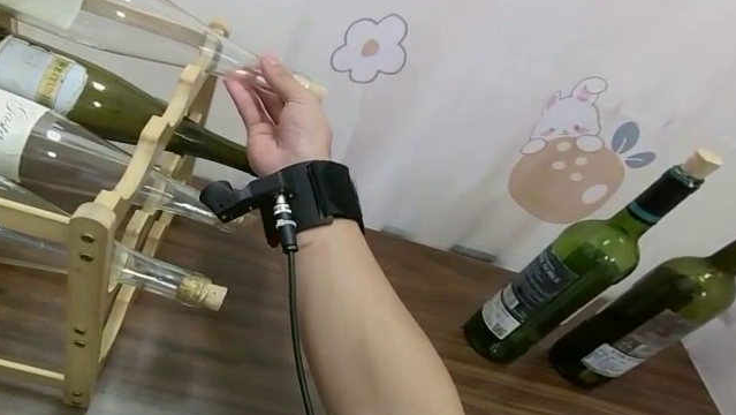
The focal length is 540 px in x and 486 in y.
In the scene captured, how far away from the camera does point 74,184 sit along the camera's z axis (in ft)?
1.613

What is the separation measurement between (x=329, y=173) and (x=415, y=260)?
400 mm

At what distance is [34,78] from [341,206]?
12.22 inches

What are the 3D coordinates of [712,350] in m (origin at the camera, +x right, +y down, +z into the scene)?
(0.449, 0.214, 0.777)

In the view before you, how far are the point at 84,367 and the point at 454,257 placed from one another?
0.543m

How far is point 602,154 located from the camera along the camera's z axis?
0.693 m

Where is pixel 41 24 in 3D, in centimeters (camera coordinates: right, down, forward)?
(-28.5, -17.8, 44.8)

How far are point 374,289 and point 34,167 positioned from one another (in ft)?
1.231

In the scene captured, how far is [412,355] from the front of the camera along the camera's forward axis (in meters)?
0.338

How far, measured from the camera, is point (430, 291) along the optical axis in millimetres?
730

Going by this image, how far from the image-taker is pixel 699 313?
0.597m

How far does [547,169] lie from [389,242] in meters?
0.238

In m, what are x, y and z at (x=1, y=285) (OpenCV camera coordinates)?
(-0.348, 0.082, 0.461)

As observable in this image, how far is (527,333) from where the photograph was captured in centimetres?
64.4

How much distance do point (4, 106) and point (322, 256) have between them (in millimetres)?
282

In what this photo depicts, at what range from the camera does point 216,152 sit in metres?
0.557

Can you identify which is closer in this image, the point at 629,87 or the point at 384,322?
the point at 384,322

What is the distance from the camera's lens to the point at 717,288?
58.4 cm

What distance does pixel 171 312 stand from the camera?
1.679 ft
